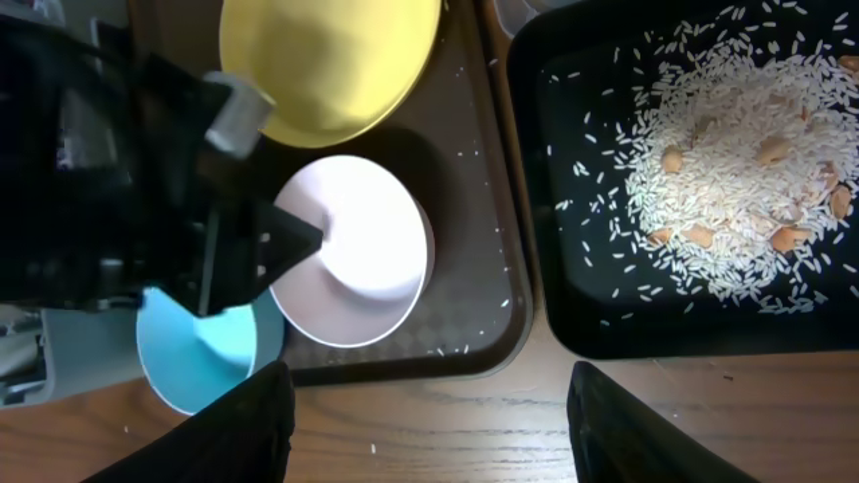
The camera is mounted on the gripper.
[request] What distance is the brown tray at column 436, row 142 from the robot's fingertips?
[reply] 22 cm
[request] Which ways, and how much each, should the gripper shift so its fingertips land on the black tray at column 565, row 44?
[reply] 8 cm right, then 7 cm up, then 21 cm forward
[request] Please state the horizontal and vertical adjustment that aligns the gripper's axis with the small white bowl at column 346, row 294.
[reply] 6 cm left, then 10 cm down
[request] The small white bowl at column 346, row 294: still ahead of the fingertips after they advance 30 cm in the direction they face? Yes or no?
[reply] no
